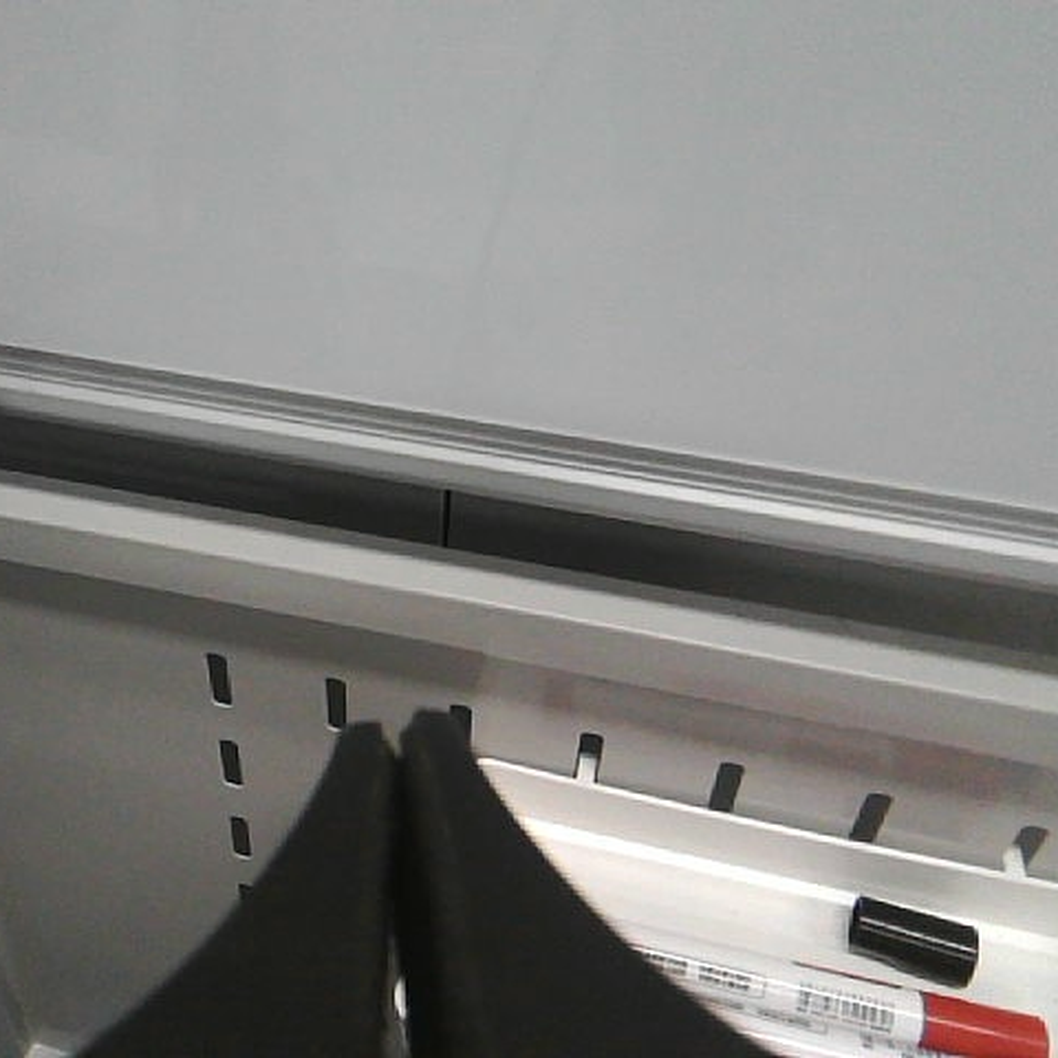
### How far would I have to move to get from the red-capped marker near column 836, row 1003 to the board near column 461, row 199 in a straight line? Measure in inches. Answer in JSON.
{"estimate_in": 9.4}

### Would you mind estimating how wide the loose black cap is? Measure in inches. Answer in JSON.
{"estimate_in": 0.7}

